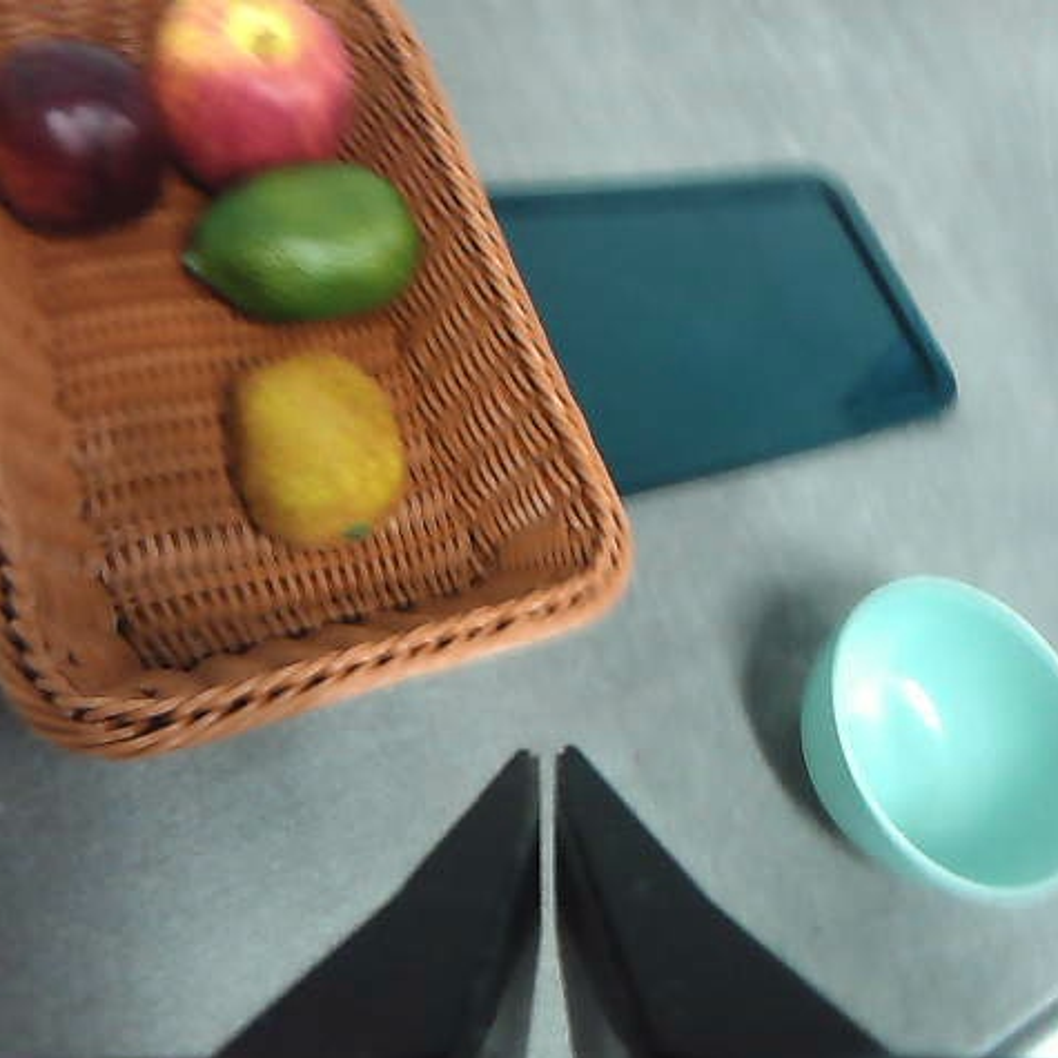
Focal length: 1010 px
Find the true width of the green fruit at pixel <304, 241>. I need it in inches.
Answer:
2.2 in.
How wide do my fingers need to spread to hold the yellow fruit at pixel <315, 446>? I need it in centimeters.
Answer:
5.5 cm.
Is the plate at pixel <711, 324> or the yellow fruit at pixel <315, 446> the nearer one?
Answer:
The yellow fruit.
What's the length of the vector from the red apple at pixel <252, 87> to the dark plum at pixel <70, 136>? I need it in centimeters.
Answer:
6.5 cm.
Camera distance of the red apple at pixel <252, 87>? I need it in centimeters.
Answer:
36.1 cm.
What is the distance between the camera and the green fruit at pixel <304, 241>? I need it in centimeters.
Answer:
35.7 cm.
